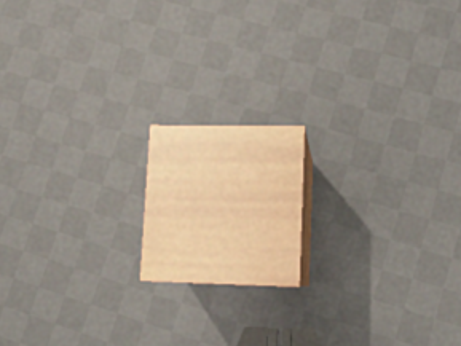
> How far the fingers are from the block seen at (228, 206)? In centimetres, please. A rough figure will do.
Something like 6 centimetres.
